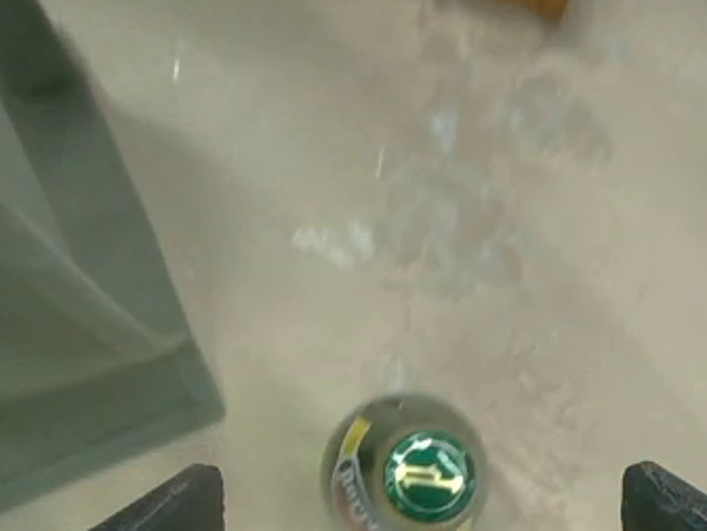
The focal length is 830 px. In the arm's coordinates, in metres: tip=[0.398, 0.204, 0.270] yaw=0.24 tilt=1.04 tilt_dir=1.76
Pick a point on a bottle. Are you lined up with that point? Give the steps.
Bottle: pixel (402, 464)
Going straight down, the gripper lands at: (402, 487)
Gap right in the picture ≈ 0.000 m
Gap up in the picture ≈ 0.006 m
Picture right, in the arm's axes = (cos(yaw), sin(yaw)) = (cos(0.24), sin(0.24)) = (0.971, 0.238)
Picture up, in the arm's axes = (-sin(yaw), cos(yaw)) = (-0.238, 0.971)
Move = gap right × picture right + gap up × picture up = 0.000 × (0.971, 0.238) + 0.006 × (-0.238, 0.971) = (-0.001, 0.006) m
New position = tip + move = (0.398, 0.204) + (-0.001, 0.006) = (0.397, 0.210) m
Distance to move = √((-0.001)² + 0.006²) = 0.006 m
Lined up (within 0.02 m)? 0.006 < 0.02, so yes
